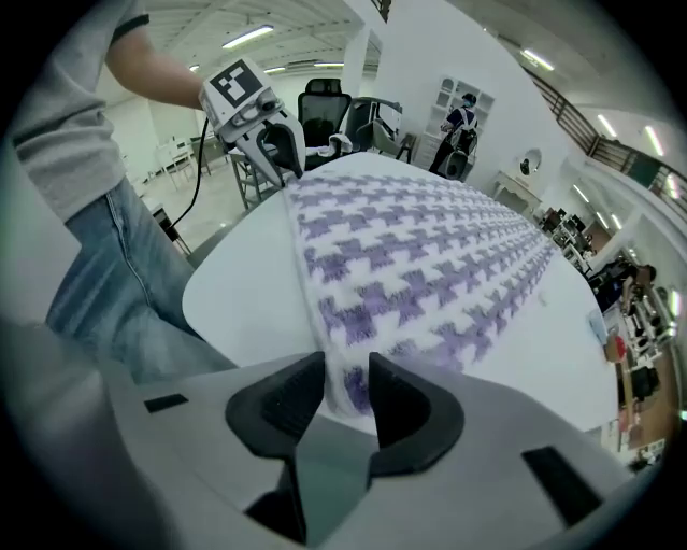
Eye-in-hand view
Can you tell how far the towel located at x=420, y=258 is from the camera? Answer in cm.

16.8 cm

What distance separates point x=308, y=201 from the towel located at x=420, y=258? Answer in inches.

6.4 in

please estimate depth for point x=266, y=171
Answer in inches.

8.1 in

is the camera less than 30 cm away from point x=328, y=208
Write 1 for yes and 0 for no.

1

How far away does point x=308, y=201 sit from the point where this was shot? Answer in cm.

21.0 cm

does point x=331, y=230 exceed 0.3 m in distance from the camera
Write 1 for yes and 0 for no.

0

